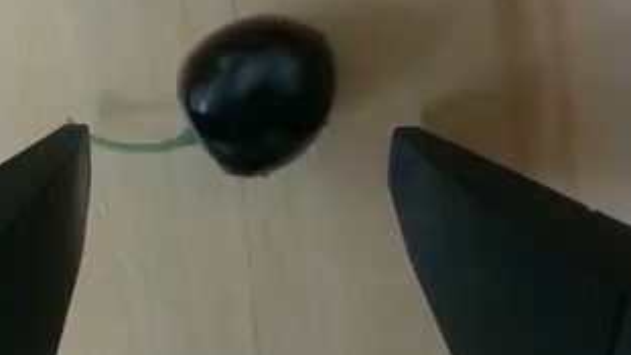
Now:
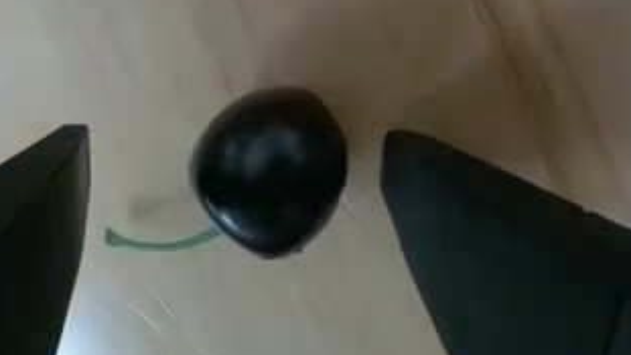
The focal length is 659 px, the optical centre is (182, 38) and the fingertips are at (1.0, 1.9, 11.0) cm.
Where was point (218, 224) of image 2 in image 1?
[195, 134]
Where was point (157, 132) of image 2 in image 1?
[147, 36]
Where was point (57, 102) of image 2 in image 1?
out of view
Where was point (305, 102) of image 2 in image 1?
[309, 35]
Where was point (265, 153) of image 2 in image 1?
[258, 76]
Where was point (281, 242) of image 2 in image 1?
[254, 161]
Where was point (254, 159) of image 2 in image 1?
[246, 79]
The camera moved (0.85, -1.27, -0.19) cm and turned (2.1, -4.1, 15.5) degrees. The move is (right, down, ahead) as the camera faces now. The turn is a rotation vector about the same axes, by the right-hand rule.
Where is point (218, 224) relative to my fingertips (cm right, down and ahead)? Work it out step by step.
In image 1: (195, 134)
Lens distortion: small
Without the rotation = (195, 134) rotated by (-2.1, 4.1, -15.5) degrees = (271, 146)
Disparity in y = 146 - 224 = -78 px
Pixels from centre = 146 - 38 = 108 px
Depth = (focal length * move down - pixels from centre * move ahead) / disparity = (659 * (-1.27) - 108 * (-0.19)) / (-78) = (-836.93 - (-20.52)) / (-78) = -816.41 / (-78) = 10.5 cm
Right of the camera = (x - centre x) * depth / focal length = (218 - 182) * 10.5 / 659 = 0.6 cm
Down from the camera = (y - centre y) * depth / focal length = (224 - 38) * 10.5 / 659 = 3.0 cm
From the fingertips = (right, down, depth) - fingertips = (0.6, 3.0, 10.5) - (1.0, 1.9, 11.0) = (-0.4, 1.1, -0.5) cm
Between the fingers? yes
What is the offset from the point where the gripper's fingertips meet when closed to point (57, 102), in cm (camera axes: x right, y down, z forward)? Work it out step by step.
In image 1: out of view, so can't triangulate
Estimated depth: about 13.7 cm
Right of the camera = (x - centre x) * depth / focal length = (57 - 182) * 13.7 / 659 = -2.6 cm
Down from the camera = (y - centre y) * depth / focal length = (102 - 38) * 13.7 / 659 = 1.3 cm
From the fingertips = (right, down, depth) - fingertips = (-2.6, 1.3, 13.7) - (1.0, 1.9, 11.0) = (-3.6, -0.6, 2.7) cm
Between the fingers? no
